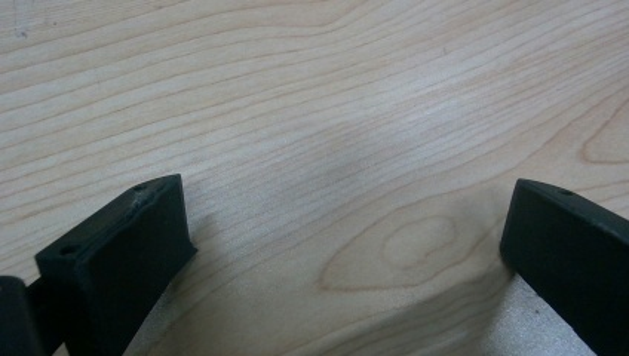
**If I'm looking through this camera, how far away is the spot at (218, 337)? No need to be exact.**
~9 centimeters

**How much distance lies between the spot at (218, 337) and the spot at (549, 135), point to point? No need to be exact.**
~13 centimeters

**The spot at (333, 34) and the spot at (2, 195): which is further from the camera?**
the spot at (333, 34)

